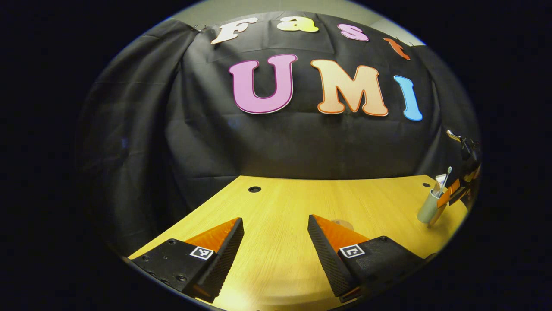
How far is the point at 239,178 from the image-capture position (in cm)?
64.7

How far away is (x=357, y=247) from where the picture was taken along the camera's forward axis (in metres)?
0.064

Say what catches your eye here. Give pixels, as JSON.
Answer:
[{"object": "cup", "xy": [428, 207]}, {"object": "coaster", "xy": [343, 224]}]

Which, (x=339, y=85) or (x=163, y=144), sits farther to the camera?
(x=163, y=144)

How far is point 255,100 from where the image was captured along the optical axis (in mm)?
542

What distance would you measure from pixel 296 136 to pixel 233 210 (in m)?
0.401

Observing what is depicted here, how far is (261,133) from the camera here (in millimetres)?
587

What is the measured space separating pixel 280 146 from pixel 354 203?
391 millimetres

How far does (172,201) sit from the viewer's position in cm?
61.0

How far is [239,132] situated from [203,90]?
0.329 metres

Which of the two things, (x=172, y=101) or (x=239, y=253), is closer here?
(x=239, y=253)

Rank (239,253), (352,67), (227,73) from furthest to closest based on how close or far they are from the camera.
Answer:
(227,73)
(352,67)
(239,253)

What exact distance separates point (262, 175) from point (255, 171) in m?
0.041

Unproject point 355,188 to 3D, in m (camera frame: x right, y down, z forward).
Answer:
(0.318, 0.131, 0.479)

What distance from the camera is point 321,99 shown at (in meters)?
0.497

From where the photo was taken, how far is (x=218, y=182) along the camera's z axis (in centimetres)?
65.5

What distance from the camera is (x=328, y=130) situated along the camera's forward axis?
1.745ft

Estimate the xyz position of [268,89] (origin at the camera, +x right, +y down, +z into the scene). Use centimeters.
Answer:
(-3.6, -33.8, 51.8)
